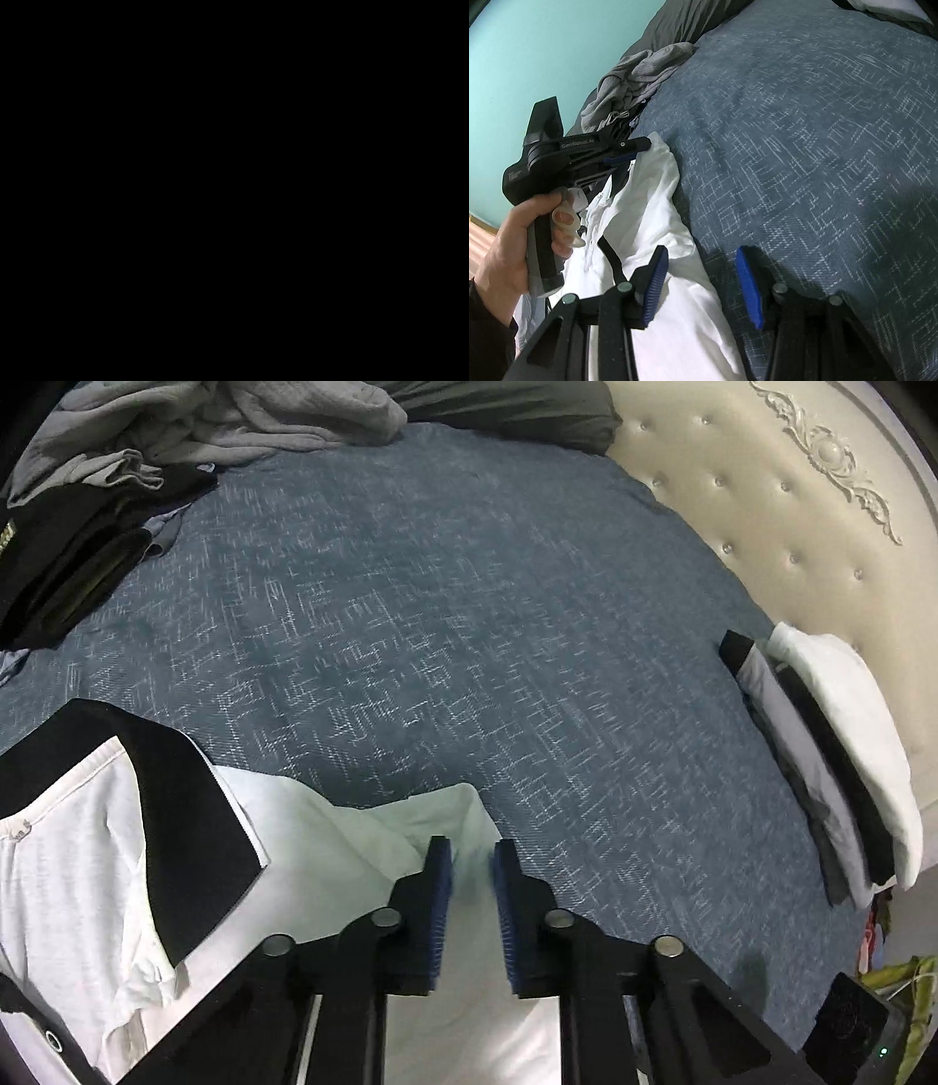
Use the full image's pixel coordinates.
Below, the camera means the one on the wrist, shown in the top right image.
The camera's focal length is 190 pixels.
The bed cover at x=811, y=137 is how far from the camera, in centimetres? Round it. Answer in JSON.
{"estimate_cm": 12}
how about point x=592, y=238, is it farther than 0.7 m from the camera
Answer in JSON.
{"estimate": false}
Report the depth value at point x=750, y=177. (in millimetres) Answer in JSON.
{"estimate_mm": 144}
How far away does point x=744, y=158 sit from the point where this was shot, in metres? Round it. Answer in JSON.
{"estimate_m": 0.16}
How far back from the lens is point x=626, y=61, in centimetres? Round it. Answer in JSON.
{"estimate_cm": 52}
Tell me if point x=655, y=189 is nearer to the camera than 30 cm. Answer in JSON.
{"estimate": true}
